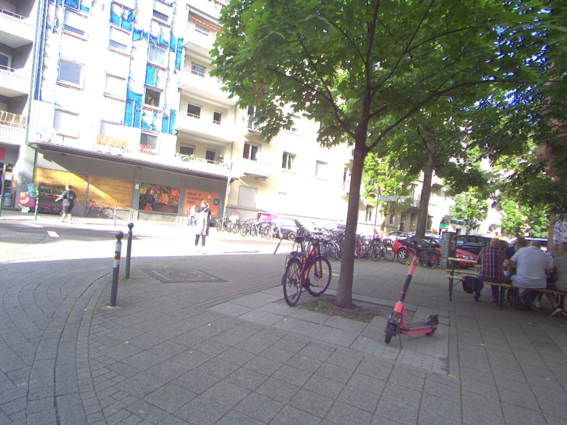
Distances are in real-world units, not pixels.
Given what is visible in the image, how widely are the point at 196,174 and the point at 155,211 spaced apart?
3694mm

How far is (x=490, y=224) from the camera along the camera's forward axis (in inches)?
2248

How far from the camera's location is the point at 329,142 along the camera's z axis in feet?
18.2

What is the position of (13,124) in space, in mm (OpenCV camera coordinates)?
(-14571, -4566, 18492)

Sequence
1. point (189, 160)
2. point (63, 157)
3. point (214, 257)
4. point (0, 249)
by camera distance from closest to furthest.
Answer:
1. point (0, 249)
2. point (214, 257)
3. point (63, 157)
4. point (189, 160)

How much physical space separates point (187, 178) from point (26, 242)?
15930mm

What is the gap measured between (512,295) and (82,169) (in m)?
21.5

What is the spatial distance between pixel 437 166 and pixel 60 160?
20.1 m

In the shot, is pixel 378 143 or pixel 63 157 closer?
pixel 378 143

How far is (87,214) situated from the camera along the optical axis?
807 inches

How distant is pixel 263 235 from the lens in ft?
74.8

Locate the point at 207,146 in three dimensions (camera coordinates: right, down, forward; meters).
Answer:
(-5.90, -4.87, 26.86)

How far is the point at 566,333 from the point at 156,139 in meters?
22.9

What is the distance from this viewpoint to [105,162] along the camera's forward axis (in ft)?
69.3

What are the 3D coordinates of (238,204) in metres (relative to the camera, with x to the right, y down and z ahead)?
(-3.59, -0.59, 27.42)

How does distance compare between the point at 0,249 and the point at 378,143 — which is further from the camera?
the point at 0,249

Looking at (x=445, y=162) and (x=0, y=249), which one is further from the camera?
(x=445, y=162)

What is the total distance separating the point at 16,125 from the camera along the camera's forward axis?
18.6 m

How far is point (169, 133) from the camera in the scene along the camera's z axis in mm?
23672

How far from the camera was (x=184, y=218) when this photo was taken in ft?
80.5

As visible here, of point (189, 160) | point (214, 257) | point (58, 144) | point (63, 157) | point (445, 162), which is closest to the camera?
point (214, 257)

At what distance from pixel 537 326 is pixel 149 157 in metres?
22.1

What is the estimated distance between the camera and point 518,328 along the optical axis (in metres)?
5.41
